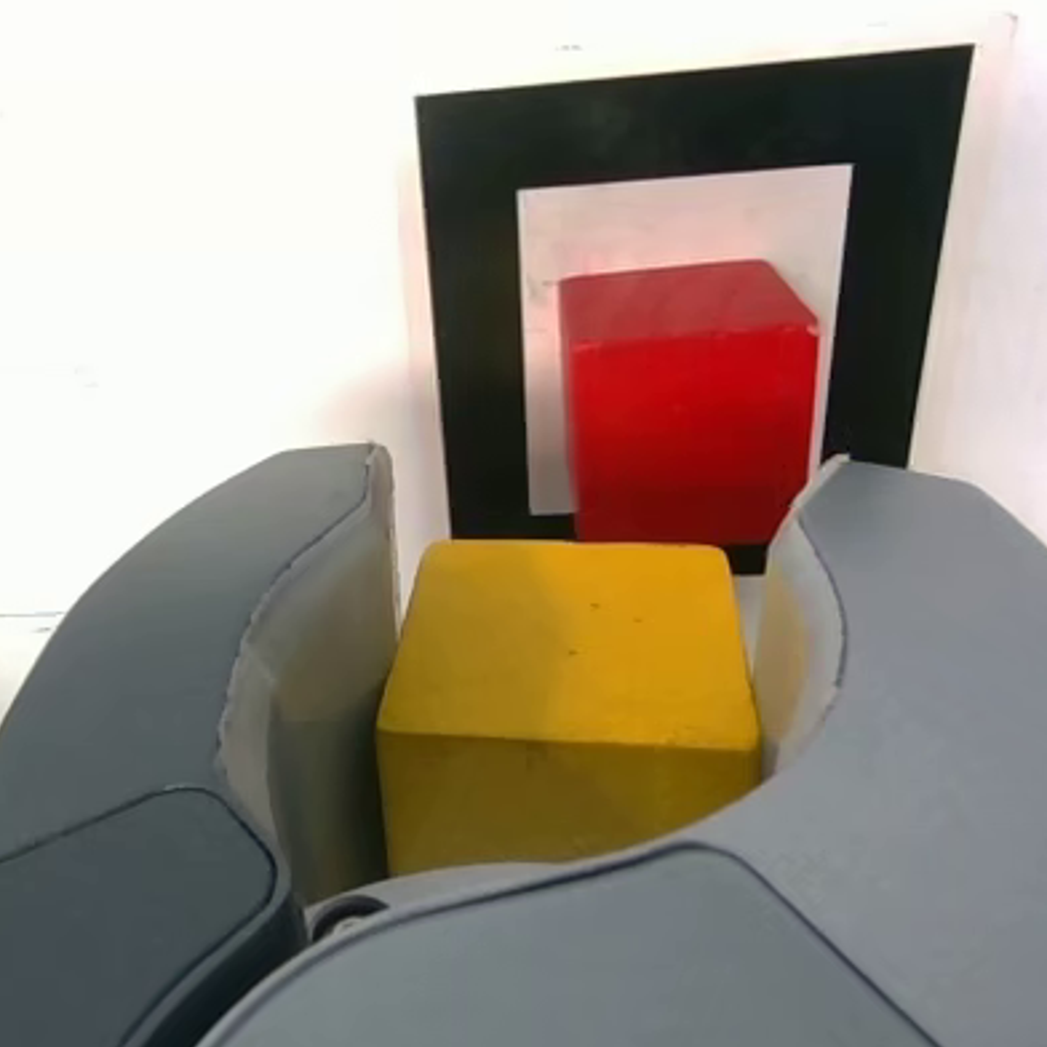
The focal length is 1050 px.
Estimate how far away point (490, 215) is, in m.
0.201
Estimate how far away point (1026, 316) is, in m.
0.201
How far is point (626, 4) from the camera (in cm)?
18.1
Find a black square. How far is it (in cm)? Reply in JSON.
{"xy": [471, 313], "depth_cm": 21.1}
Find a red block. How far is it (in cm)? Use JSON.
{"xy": [695, 409], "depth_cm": 17.3}
